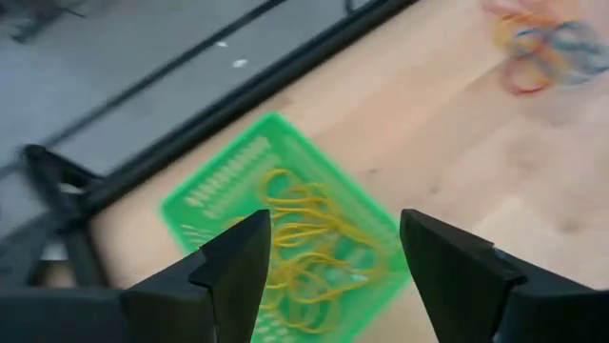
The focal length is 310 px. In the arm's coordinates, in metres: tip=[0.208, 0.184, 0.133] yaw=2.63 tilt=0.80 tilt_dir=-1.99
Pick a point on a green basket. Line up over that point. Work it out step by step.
Green basket: at (216, 198)
Where the gripper would land: (339, 279)
Error right in the picture ≈ -0.096 m
Error up in the picture ≈ 0.061 m
Picture right, in the arm's axes = (cos(yaw), sin(yaw)) = (cos(2.63), sin(2.63)) = (-0.872, 0.490)
Picture up, in the arm's axes = (-sin(yaw), cos(yaw)) = (-0.490, -0.872)
Move = error right * picture right + error up * picture up = -0.096 * (-0.872, 0.490) + 0.061 * (-0.490, -0.872) = (0.054, -0.100) m
New position = tip + move = (0.208, 0.184) + (0.054, -0.100) = (0.262, 0.084) m
Length of the move = sqrt(0.054^2 + (-0.100)^2) = 0.114 m
Lined up before the move (within 0.02 m)? 0.114 >= 0.02, so no
